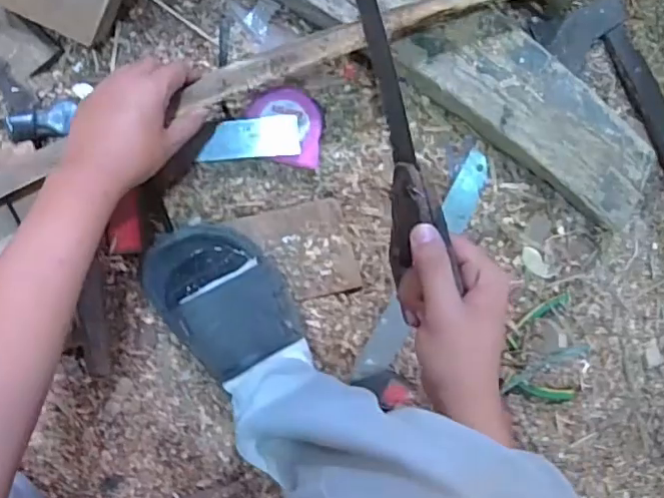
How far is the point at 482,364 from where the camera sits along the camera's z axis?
40.6 cm

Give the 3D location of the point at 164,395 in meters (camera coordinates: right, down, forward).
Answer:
(-0.174, 0.155, 0.618)

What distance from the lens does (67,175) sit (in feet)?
1.355

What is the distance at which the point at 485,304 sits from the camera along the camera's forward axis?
415mm

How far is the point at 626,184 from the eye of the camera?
68.5 cm

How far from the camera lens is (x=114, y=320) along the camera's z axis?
1.986 feet

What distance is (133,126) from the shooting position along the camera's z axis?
443mm

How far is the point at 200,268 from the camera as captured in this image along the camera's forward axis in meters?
0.577

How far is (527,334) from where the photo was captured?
2.339ft

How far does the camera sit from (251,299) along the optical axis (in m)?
0.585
